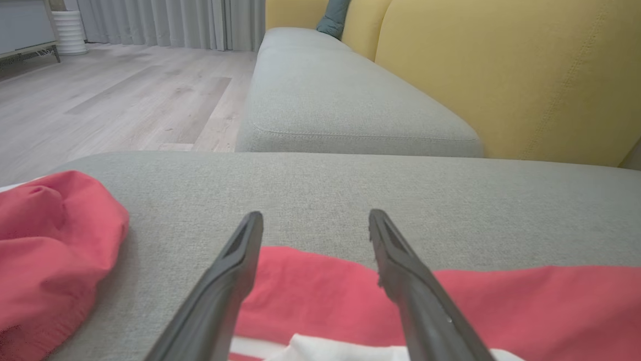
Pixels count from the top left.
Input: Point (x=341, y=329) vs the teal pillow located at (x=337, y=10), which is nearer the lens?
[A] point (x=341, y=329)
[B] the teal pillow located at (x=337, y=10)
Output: A
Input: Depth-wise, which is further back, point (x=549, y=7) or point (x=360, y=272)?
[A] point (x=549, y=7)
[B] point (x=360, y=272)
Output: A
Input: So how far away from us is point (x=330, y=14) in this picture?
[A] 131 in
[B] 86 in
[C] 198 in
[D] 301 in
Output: B
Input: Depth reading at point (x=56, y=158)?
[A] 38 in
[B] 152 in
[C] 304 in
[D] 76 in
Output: A
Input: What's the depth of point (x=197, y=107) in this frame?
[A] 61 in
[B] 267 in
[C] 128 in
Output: A
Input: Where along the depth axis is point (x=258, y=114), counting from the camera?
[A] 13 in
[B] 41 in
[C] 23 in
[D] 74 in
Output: C
